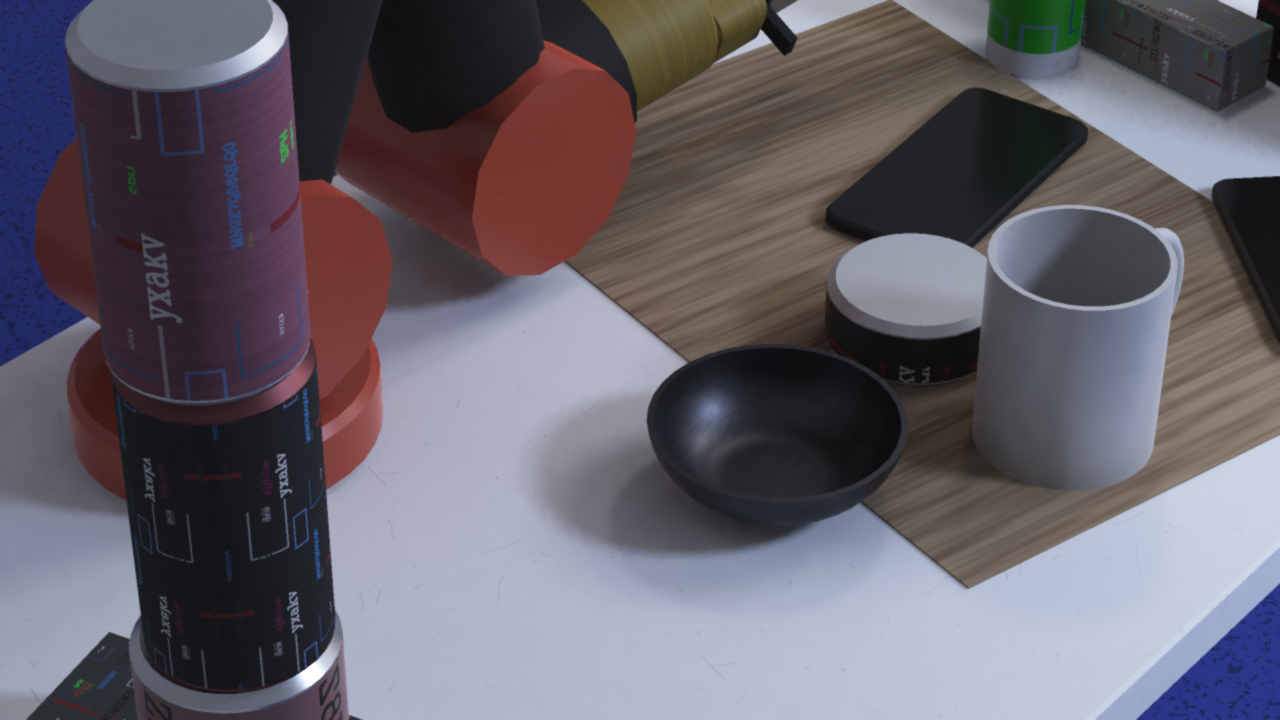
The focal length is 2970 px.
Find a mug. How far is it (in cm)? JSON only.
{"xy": [1072, 361], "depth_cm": 128.6}
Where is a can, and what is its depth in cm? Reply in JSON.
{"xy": [230, 532], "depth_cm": 96.0}
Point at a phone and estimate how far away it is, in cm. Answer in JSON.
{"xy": [959, 170], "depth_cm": 152.7}
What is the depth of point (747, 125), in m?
1.578
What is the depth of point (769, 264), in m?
1.472
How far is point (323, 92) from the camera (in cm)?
125.4
